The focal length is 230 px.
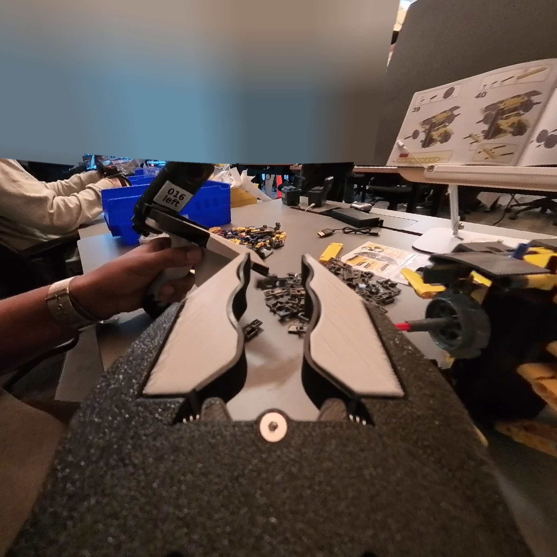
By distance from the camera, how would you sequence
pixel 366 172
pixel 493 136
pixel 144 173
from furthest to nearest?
1. pixel 366 172
2. pixel 144 173
3. pixel 493 136

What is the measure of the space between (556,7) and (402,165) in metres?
0.22

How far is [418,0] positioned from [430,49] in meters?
0.11

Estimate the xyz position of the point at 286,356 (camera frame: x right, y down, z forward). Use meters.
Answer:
(0.008, 0.077, 0.231)

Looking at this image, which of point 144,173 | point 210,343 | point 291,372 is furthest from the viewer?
point 144,173

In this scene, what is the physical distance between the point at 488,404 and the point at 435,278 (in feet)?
0.31

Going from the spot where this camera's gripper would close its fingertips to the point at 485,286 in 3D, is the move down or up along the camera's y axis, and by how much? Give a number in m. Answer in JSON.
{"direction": "down", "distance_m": 0.019}

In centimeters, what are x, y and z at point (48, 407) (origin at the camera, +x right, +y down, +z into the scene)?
(-22.8, 12.8, 23.2)

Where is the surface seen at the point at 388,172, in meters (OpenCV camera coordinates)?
(0.780, -0.755, 1.660)

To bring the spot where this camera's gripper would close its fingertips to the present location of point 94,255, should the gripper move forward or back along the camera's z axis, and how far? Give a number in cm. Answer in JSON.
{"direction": "forward", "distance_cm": 33.1}

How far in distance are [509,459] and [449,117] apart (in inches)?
17.67

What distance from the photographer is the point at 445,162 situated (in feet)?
1.22

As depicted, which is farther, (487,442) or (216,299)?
(487,442)

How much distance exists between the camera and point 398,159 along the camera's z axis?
17.03 inches

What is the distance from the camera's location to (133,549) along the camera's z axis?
37mm

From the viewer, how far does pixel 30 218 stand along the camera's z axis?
0.70m

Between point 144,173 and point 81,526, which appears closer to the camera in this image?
point 81,526

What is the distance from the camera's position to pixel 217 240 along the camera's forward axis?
227 millimetres

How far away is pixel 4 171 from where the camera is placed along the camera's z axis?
0.66 meters

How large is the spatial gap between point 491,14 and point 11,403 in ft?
2.42

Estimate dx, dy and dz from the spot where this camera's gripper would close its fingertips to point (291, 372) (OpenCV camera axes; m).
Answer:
(0.012, 0.100, 0.062)

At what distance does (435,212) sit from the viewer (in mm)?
1867

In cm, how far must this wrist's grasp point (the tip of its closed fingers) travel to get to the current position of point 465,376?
14.8

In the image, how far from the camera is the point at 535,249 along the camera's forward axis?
0.14 metres

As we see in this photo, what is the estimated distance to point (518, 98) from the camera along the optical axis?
309 millimetres

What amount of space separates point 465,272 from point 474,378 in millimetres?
70

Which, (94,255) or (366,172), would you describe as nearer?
(94,255)
